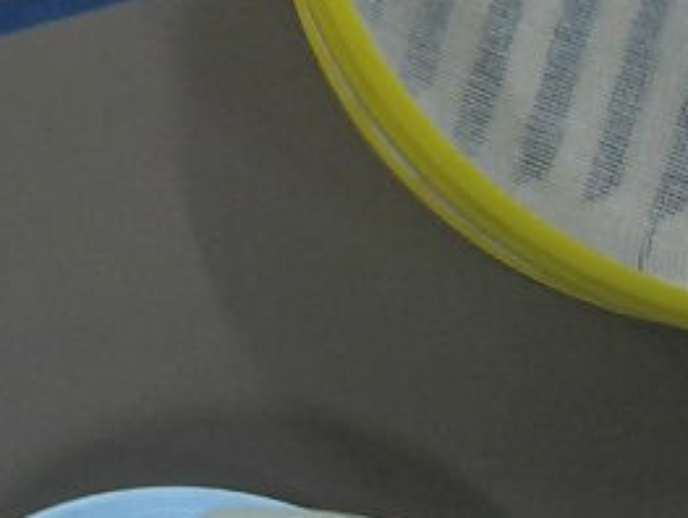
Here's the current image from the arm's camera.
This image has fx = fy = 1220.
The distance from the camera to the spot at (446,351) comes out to 12.1 inches.
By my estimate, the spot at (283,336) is 12.1 inches from the camera.
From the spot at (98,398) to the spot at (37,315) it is 1.0 inches.
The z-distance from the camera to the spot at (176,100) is 12.1 inches.
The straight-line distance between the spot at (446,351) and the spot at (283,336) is 1.6 inches.
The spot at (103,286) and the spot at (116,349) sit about 0.6 inches from each other.
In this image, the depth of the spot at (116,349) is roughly 12.1 inches.
